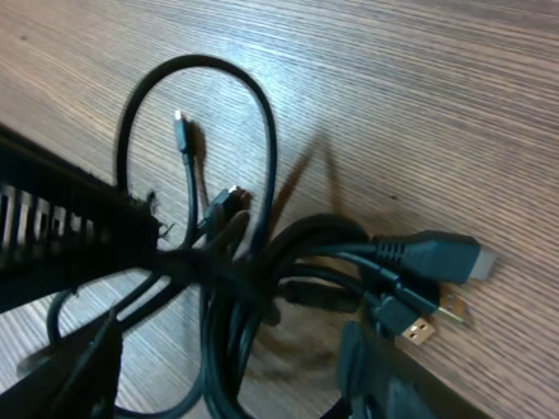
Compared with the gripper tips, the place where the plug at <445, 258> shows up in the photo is higher.
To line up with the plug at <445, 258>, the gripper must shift right.
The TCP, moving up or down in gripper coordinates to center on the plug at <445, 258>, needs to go 2.6 centimetres down.
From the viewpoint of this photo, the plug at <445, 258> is 17.1 centimetres away.
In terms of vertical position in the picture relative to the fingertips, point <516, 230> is further up.
